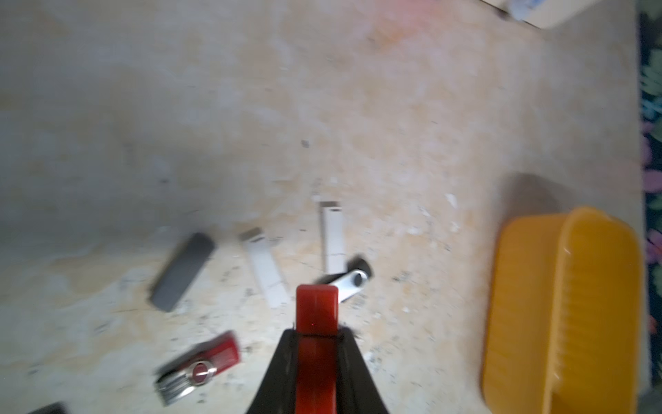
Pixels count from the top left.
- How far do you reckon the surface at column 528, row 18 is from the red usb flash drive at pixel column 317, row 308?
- 43.6 centimeters
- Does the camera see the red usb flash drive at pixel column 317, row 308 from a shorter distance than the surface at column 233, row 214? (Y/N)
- Y
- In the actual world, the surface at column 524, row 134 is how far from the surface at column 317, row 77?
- 28.4 centimeters
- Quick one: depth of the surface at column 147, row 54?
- 16.8 centimeters
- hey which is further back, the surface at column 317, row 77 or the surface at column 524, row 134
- The surface at column 524, row 134
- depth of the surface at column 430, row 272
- 24.4 centimeters
